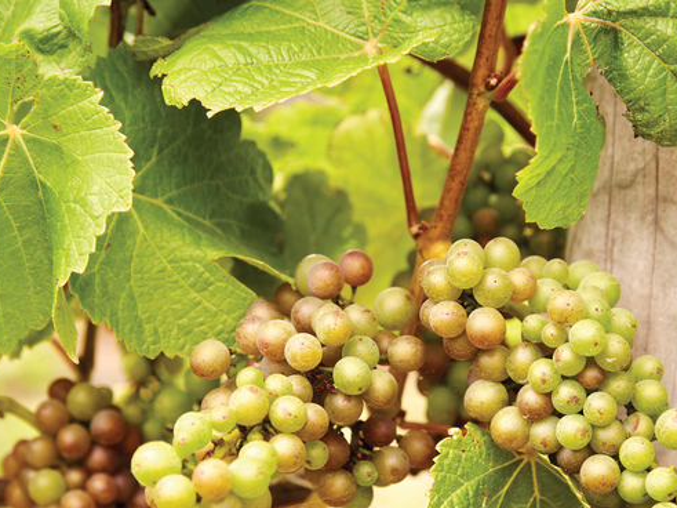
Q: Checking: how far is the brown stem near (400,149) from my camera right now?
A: 36.5cm.
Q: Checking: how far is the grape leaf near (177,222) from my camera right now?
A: 37.3cm.
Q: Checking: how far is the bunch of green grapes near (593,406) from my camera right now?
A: 31.7cm.
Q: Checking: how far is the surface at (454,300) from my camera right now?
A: 33.4cm.
